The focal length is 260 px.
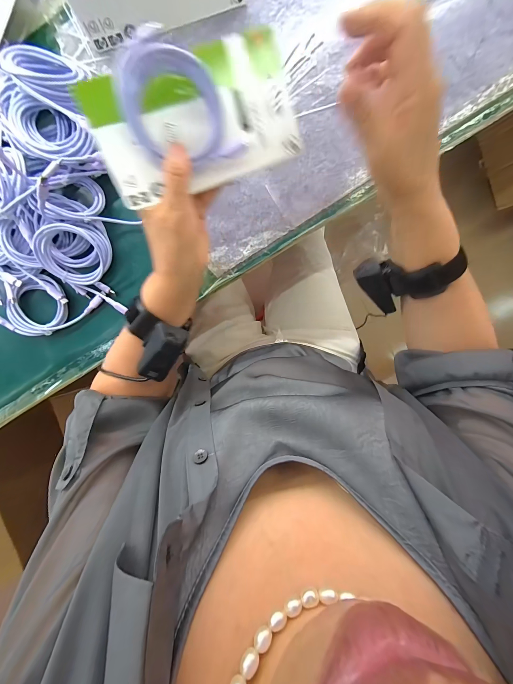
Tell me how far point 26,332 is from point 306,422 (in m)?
0.401

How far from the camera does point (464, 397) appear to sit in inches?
10.05

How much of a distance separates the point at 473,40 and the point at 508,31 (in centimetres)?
3.8

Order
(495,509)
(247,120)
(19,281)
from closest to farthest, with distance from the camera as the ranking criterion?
(495,509) → (247,120) → (19,281)

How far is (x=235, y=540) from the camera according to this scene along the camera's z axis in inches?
6.82

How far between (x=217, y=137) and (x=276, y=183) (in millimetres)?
129

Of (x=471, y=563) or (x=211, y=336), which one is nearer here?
(x=471, y=563)

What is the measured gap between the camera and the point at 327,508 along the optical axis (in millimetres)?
184

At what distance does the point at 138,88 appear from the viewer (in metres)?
0.212

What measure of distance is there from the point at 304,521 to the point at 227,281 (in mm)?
293

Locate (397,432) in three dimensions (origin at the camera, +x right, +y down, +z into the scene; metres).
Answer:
(0.115, 0.074, 0.213)

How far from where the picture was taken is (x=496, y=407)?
243mm

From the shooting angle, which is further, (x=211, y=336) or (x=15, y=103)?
(x=211, y=336)

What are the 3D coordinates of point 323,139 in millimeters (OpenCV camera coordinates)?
(86, -261, 338)

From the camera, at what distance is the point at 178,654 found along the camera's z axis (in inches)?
5.28

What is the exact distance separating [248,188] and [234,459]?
33.0cm

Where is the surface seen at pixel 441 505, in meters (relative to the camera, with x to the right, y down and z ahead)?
(0.111, 0.098, 0.157)

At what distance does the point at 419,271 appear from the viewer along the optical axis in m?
0.267

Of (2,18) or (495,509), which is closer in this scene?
(495,509)

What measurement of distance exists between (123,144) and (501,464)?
0.395 metres

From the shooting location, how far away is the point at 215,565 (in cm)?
16.1

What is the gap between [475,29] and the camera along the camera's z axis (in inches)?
12.41

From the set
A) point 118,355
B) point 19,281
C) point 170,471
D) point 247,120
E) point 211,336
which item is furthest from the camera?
point 211,336
